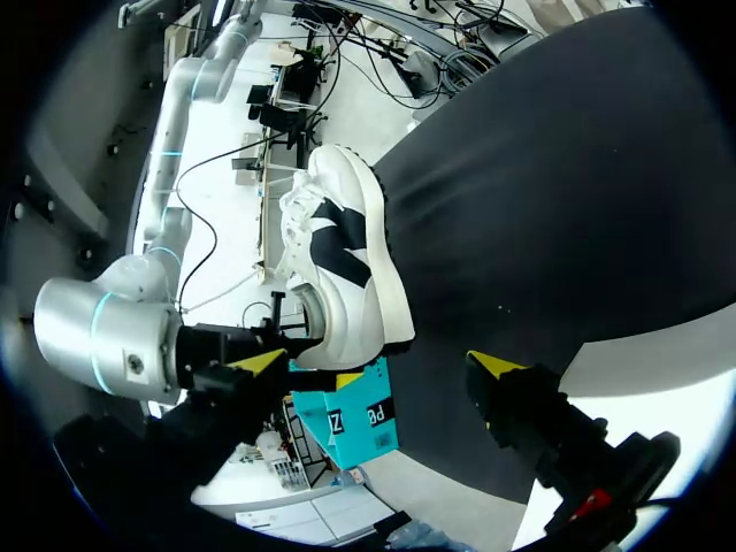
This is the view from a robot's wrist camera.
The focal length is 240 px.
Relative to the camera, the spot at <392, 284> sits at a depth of 25 cm.
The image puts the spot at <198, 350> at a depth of 15 cm.
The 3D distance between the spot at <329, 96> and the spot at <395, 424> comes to 381 cm.
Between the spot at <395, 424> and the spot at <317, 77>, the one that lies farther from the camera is the spot at <317, 77>.
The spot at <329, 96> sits 284 cm from the camera.
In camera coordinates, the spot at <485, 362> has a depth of 9 cm.
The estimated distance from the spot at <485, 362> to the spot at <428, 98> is 120 cm.
